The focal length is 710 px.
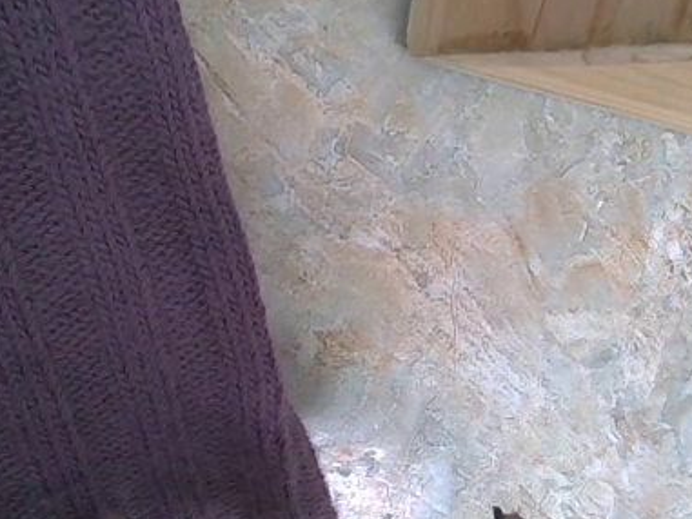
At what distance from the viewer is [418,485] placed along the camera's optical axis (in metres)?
0.123

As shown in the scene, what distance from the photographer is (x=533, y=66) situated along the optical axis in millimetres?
85

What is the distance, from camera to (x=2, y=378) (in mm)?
80

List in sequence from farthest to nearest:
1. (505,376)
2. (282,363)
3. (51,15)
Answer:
(505,376) → (282,363) → (51,15)

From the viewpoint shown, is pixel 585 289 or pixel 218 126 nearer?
pixel 218 126

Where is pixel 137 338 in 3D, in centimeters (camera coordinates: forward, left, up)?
(8.5, 2.6, -1.0)

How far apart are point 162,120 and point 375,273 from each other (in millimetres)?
42

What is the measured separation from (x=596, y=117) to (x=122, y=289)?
83 mm

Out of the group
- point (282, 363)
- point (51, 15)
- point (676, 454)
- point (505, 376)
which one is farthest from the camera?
point (676, 454)

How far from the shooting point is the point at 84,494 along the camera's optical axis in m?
0.086

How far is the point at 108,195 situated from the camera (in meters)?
0.081

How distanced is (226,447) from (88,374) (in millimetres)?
21

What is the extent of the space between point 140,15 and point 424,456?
0.083 metres

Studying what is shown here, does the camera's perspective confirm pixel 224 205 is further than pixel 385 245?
No

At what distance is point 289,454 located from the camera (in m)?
0.098

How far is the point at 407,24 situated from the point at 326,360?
0.050 m

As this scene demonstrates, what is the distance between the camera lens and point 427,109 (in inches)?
4.26

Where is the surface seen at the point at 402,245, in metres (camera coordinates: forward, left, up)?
(0.111, -0.009, 0.002)

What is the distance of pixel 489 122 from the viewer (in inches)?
4.47

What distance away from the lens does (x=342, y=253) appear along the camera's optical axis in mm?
107

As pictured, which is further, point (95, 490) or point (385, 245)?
point (385, 245)

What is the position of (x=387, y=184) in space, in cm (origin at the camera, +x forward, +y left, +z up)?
(10.8, -0.6, 1.1)

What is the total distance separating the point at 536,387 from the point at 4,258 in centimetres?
9.3
